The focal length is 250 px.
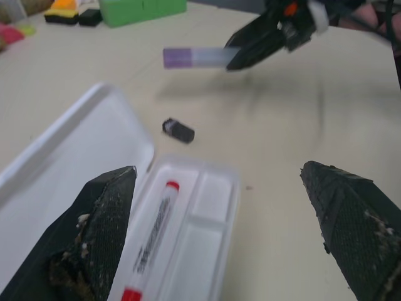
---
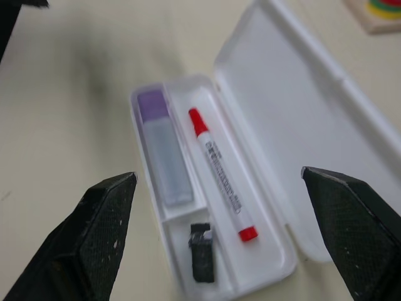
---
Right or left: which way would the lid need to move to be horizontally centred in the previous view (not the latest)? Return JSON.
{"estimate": "right"}

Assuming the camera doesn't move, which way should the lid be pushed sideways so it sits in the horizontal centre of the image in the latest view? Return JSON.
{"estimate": "left"}

